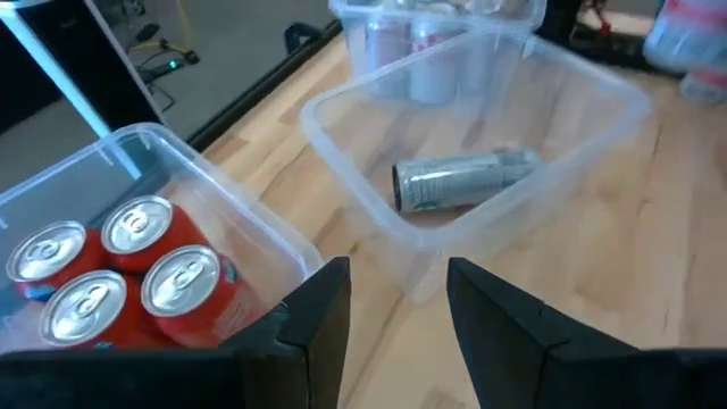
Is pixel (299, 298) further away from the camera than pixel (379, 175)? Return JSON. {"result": false}
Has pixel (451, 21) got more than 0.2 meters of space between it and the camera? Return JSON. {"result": true}
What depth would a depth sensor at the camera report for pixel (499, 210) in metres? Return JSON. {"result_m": 0.267}
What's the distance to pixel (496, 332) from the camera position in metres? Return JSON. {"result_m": 0.074}
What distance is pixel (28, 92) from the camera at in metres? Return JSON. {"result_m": 2.093}
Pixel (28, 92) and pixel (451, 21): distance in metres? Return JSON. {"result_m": 2.662}
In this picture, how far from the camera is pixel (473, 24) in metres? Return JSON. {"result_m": 0.446}
